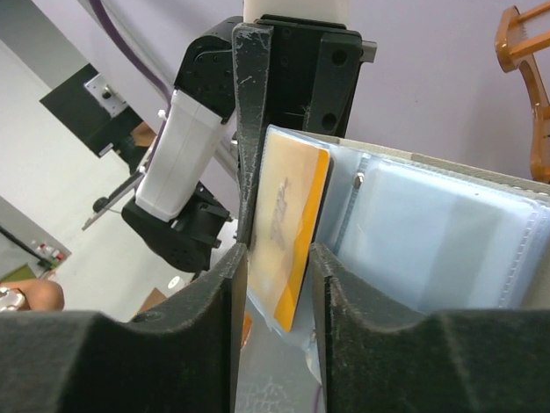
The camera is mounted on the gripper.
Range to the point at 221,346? 8.2 centimetres.
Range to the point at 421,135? 61.1 centimetres.
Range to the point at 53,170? 252.9 centimetres.
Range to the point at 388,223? 12.0 centimetres.
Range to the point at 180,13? 59.3 centimetres.
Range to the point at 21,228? 232.9 centimetres.
